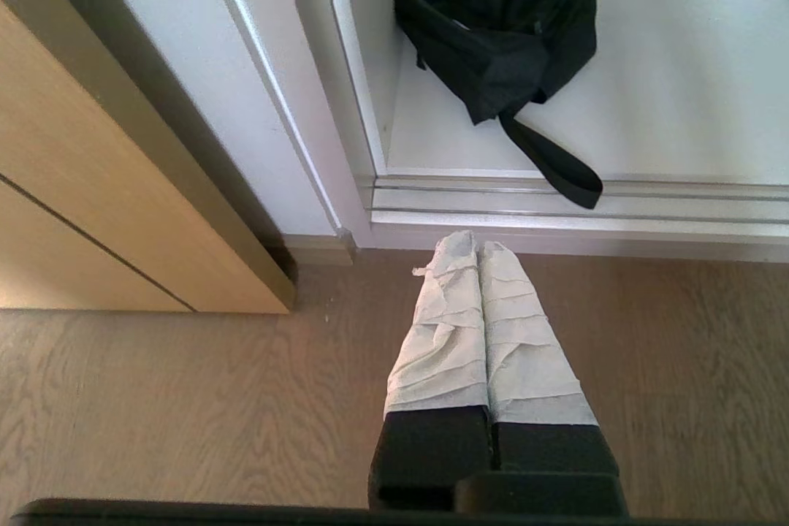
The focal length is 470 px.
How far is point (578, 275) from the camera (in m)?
0.772
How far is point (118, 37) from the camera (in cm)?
42.6
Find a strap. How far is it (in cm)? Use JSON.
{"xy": [568, 172], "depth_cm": 73.3}
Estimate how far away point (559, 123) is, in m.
0.785
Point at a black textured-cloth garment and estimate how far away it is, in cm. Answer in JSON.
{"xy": [505, 48], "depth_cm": 71.6}
